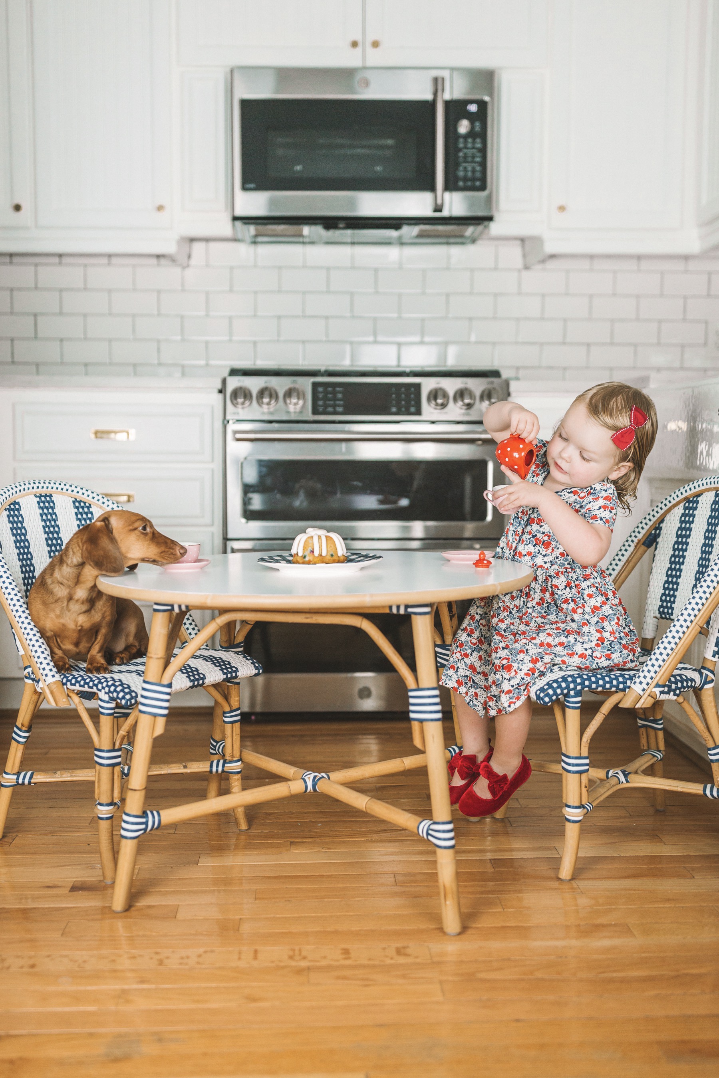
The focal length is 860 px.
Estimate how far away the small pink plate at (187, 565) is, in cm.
172.9
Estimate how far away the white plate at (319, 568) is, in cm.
161.4
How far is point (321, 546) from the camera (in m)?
1.673
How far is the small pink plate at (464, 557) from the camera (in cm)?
183.6
